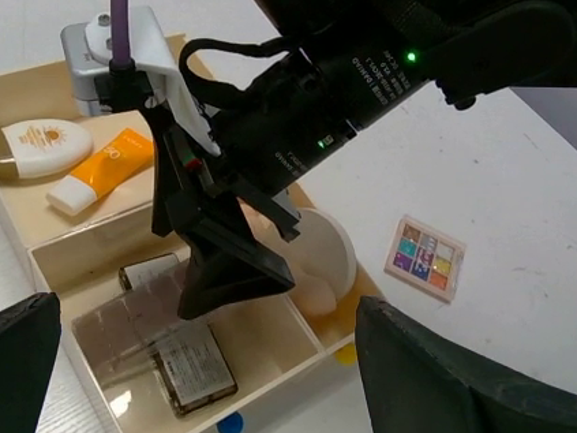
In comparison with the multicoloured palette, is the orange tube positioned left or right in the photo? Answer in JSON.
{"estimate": "left"}
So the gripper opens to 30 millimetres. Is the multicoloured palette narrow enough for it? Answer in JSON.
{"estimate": false}
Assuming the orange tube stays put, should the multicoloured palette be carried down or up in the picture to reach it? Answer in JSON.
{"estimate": "up"}
